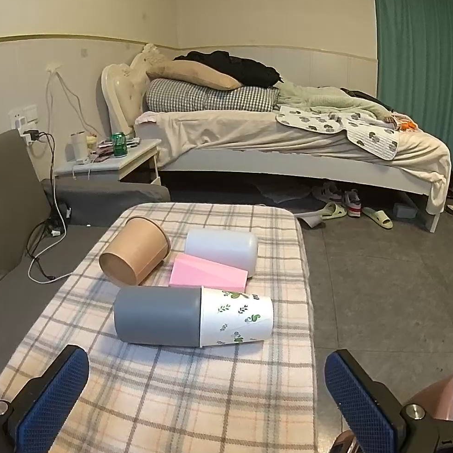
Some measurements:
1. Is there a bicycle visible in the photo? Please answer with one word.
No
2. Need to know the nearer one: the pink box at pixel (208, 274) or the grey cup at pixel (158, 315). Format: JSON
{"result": "grey cup"}
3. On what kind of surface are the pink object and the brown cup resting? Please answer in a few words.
A plaid fabric-covered surface
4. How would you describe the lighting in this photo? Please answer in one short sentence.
The room is lit by moderate indoor lighting, with darker areas beneath the bed.
